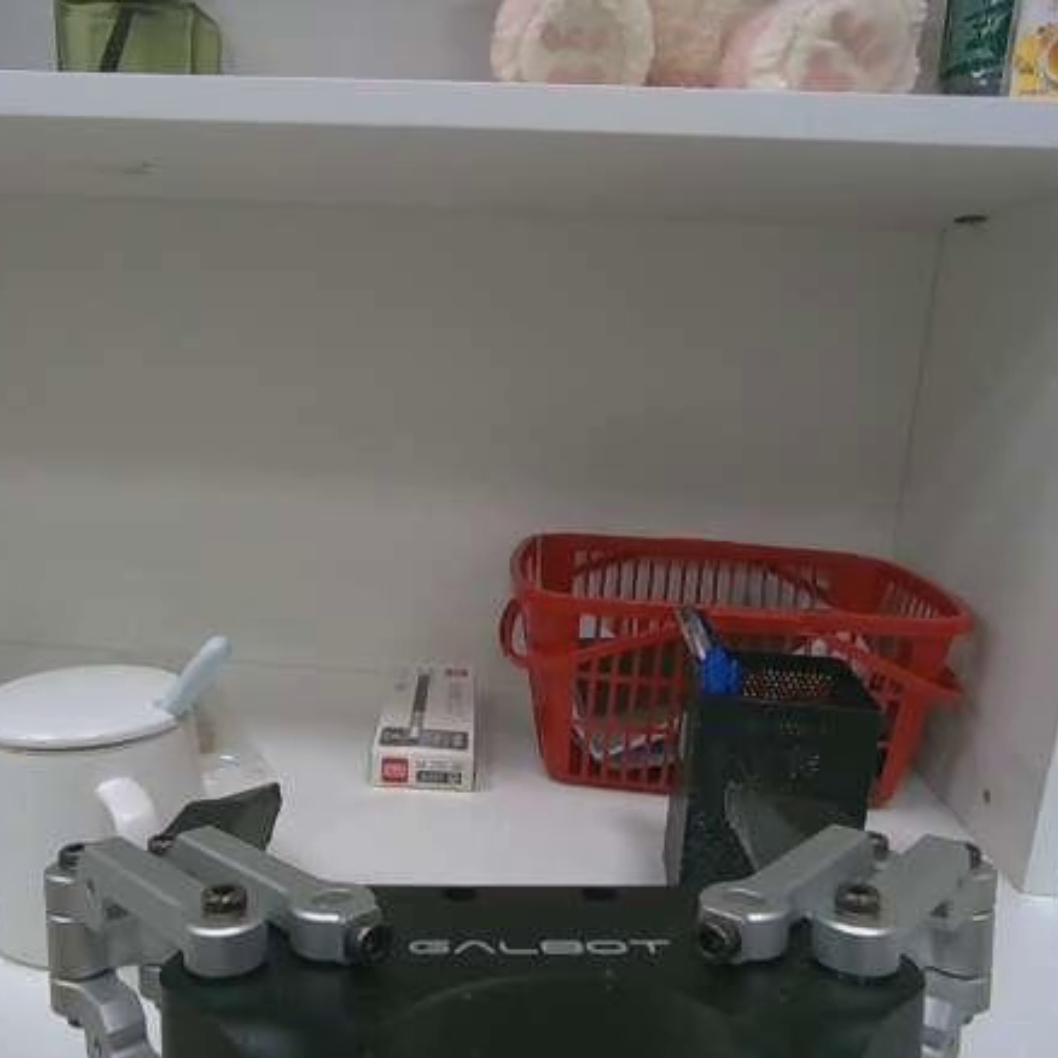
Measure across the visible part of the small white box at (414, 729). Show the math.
Actual size ≈ 5.9 cm
Edges: (375, 729), (477, 729)
Apparent size = 477 - 375 = 102 px
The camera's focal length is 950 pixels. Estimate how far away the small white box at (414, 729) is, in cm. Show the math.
Depth = focal length × actual size / apparent size = 950 × 5.9 / 102 = 55.0 cm
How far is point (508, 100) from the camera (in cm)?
38.4
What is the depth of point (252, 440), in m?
0.67
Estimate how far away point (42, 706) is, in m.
0.36
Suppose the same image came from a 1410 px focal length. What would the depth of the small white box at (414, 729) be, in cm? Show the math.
Depth = focal length × actual size / apparent size = 1410 × 5.9 / 102 = 81.6 cm
